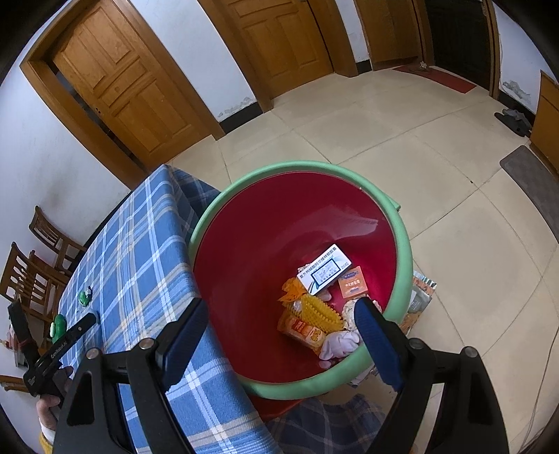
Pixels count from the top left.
Prompt: depth of the spot at (332, 340)
1. 31.9 cm 2. 70.2 cm
Response: 1.

Prompt: Compared with the white box seen at (323, 267), is the white wad seen at (339, 344) farther from the camera?
1. No 2. Yes
Response: 1.

Prompt: For this photo, is the spot at (376, 223) or the spot at (417, 297) closer to the camera?
1. the spot at (417, 297) 2. the spot at (376, 223)
Response: 2.

Prompt: So how far is the spot at (155, 156) from the spot at (417, 297)?
1. 134.4 cm 2. 364.9 cm 3. 81.5 cm 4. 221.4 cm
Response: 4.

Prompt: Okay, the orange packet seen at (353, 281) versus the spot at (107, 319): which one's closer to the camera?
1. the orange packet seen at (353, 281) 2. the spot at (107, 319)
Response: 2.

Prompt: How far into the scene is the spot at (207, 365), counting from the camera?
1. 7.5 cm 2. 24.3 cm 3. 43.6 cm 4. 13.5 cm
Response: 4.

Prompt: The white wad seen at (339, 344) from the white box seen at (323, 267), distance?
1. 21.5 cm 2. 13.4 cm 3. 34.5 cm
Response: 2.

Prompt: Work out how far the spot at (155, 156) is from the camera's viewpoint.
1. 170.8 cm 2. 348.6 cm 3. 711.4 cm
Response: 1.

